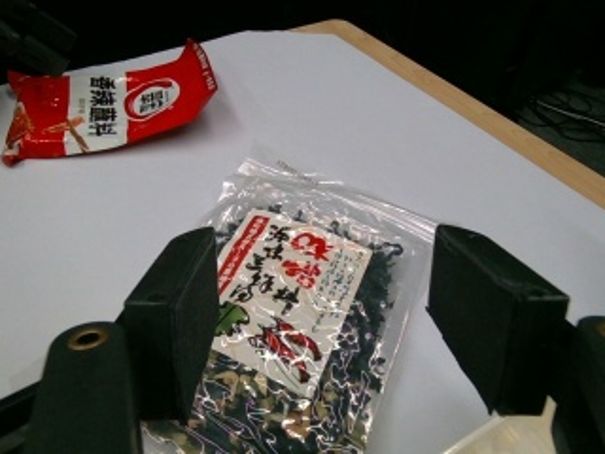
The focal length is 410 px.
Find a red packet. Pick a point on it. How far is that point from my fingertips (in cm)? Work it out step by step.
Where the fingertips would meet: at (323, 251), depth ≈ 11.2 cm
Red packet: at (84, 114), depth ≈ 42.4 cm
Ahead = object depth - fingertip depth = 42.4 - 11.2 = 31.2 cm
Right of the fingertips ≈ -22.3 cm
Down from the fingertips ≈ -12.3 cm
Distance = √(ahead² + right² + down²) = √(31.2² + (-22.3)² + (-12.3)²) = 40.3 cm
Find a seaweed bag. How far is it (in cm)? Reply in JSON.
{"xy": [326, 250], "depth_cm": 29.8}
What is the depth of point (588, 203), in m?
0.37
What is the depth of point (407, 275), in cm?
30.3
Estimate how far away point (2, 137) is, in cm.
40.8
